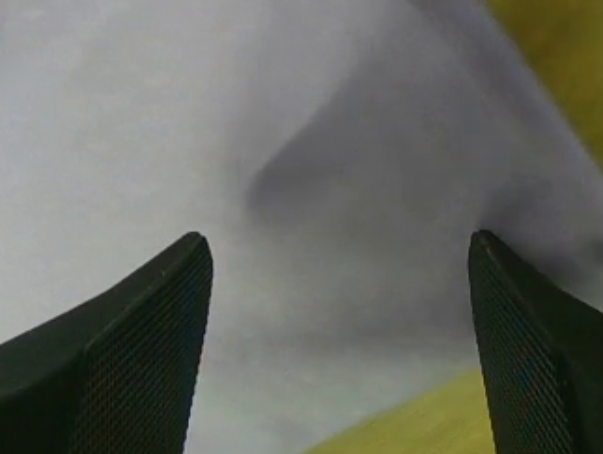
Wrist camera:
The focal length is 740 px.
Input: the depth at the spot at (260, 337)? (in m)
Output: Estimated at 0.181 m.
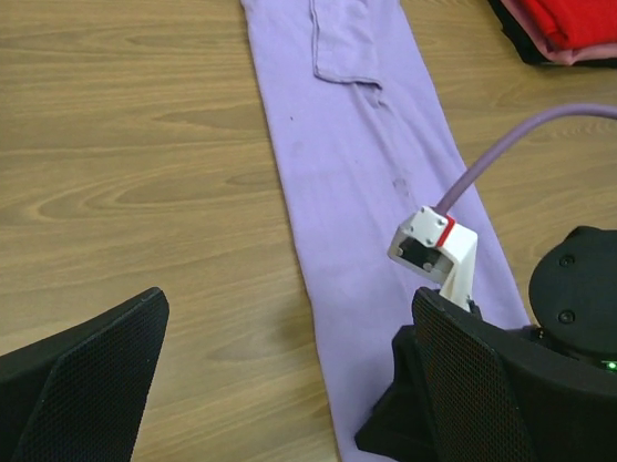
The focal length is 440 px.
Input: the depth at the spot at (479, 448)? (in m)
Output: Estimated at 0.094 m.
